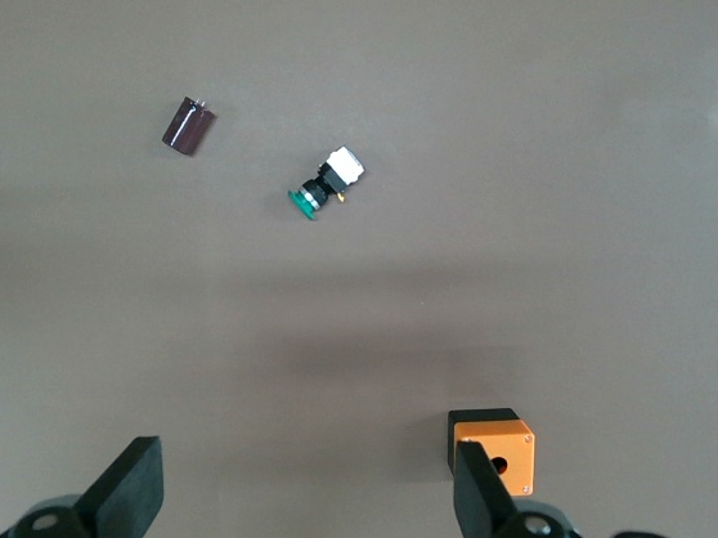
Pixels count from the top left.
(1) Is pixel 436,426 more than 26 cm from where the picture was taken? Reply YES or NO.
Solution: YES
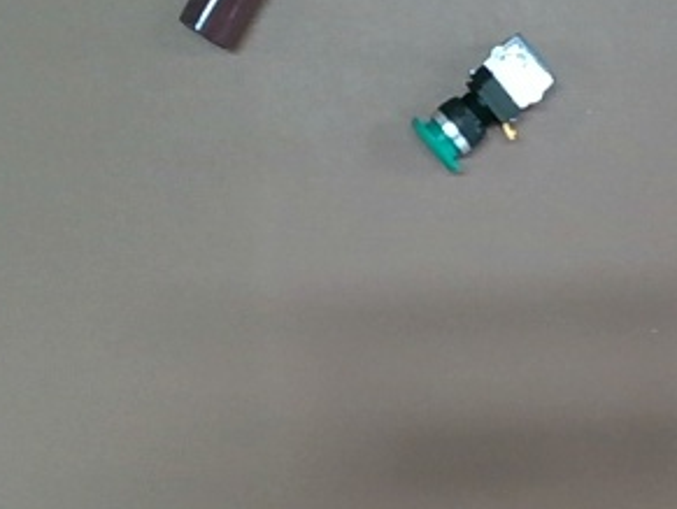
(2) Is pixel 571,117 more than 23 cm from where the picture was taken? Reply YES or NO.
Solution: YES
